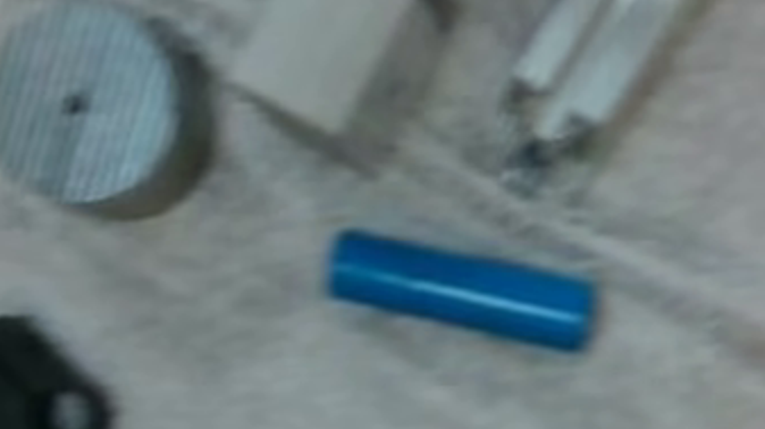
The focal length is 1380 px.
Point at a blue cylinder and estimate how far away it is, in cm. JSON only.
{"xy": [466, 291], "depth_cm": 33.2}
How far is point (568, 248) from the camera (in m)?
0.340
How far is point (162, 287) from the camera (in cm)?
36.1
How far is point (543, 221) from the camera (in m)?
0.340
